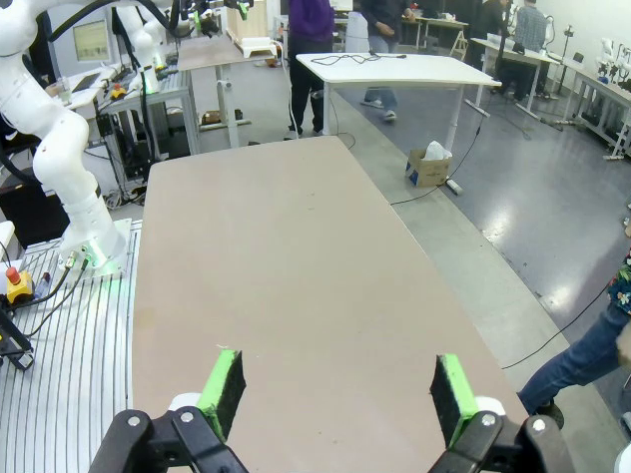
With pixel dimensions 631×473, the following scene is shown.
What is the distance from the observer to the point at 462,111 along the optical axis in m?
3.836

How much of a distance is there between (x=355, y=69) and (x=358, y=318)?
162.7 cm

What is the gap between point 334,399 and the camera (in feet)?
1.658

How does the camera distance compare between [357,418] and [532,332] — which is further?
[532,332]

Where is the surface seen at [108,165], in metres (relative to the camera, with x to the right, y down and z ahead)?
(-1.425, -0.501, 2.170)

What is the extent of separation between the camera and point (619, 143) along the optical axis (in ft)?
10.316

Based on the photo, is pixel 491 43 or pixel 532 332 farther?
pixel 491 43

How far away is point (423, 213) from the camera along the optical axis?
233.0cm

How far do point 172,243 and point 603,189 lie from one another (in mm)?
3731

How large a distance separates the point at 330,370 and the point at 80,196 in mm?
715

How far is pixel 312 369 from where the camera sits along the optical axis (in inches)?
21.46

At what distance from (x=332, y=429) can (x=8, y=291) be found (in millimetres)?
928

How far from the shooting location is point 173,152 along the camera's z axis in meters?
2.497

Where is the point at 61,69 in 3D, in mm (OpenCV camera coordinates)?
(-3380, -2263, 3583)

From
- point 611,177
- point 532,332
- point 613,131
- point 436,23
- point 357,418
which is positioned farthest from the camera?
point 436,23

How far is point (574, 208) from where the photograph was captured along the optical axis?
2.451 metres

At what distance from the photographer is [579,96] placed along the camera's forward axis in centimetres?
381.1

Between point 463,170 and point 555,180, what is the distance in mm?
966

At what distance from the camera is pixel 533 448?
0.231 ft

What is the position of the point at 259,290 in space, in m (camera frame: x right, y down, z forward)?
(-0.106, 0.102, 0.666)

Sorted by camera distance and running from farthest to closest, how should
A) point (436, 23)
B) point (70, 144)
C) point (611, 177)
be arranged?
point (436, 23) → point (611, 177) → point (70, 144)

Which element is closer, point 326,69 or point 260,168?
point 260,168

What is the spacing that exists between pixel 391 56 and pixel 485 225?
4.233ft
